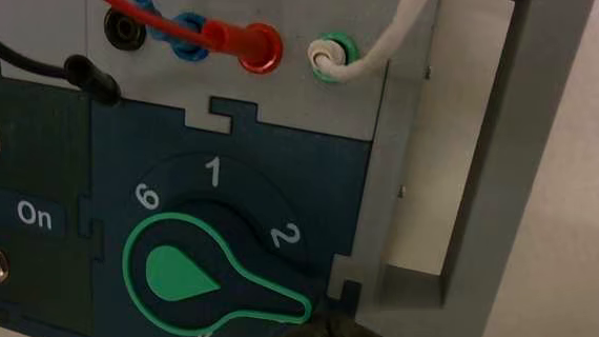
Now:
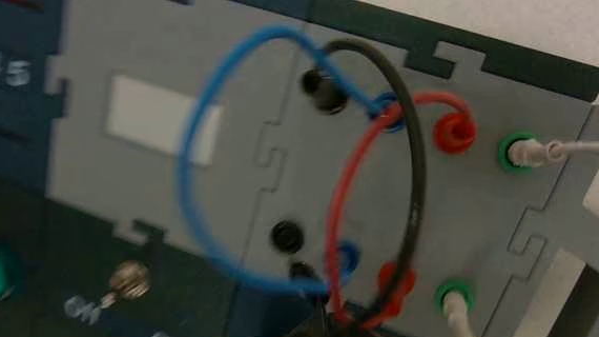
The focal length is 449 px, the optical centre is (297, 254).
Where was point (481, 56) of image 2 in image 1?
out of view
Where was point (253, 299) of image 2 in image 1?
[111, 124]
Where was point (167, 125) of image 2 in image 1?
out of view
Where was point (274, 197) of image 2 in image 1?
out of view
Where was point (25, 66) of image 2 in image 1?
out of view
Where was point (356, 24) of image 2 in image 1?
out of view
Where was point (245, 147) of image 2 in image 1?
out of view
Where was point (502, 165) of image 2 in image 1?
out of view
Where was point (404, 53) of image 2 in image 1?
out of view
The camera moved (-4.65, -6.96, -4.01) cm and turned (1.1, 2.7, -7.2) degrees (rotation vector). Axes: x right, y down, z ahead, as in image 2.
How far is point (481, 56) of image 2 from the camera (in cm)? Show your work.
Match in image 1: out of view, so can't triangulate
Depth ≈ 14.6 cm
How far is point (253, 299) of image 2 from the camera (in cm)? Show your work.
Match in image 1: (111, 124)
Lens distortion: small
Without the rotation = (111, 124) rotated by (-1.1, -2.7, 7.2) degrees = (105, 107)
Parallax in y = 107 - 299 = -192 px
Pixels from centre = 107 - 254 = -147 px
Depth = (focal length × move down - pixels from centre × move ahead) / parallax = (449 × (-6.96) - (-147) × (-4.01)) / (-192) = (-3125.04 - 589.47) / (-192) = -3714.51 / (-192) = 19.3 cm
